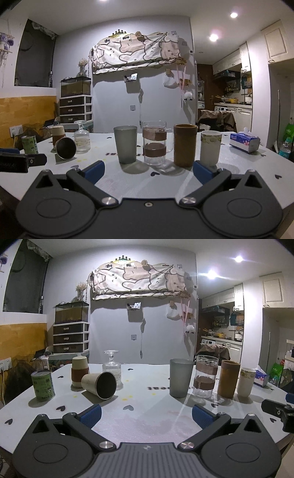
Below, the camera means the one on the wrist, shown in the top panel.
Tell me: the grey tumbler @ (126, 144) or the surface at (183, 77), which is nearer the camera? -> The grey tumbler @ (126, 144).
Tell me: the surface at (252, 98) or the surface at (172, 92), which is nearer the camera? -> The surface at (172, 92).
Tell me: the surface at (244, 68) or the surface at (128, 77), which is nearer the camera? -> The surface at (128, 77).
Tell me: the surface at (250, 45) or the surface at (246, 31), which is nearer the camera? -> The surface at (246, 31).
